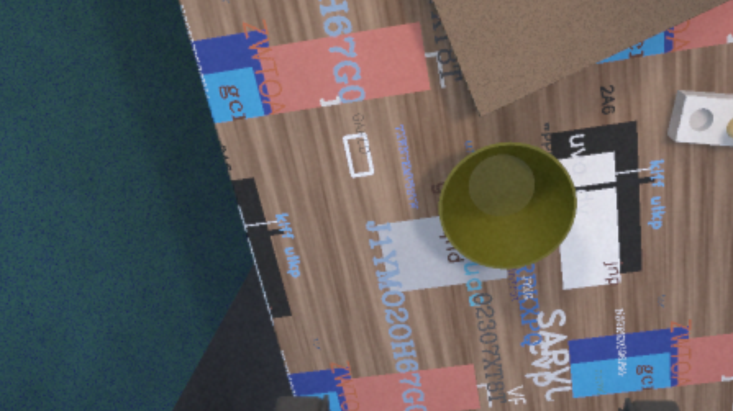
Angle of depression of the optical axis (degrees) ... 67
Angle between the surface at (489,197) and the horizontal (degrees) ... 0
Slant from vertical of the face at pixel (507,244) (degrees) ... 26
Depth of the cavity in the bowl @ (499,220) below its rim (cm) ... 4
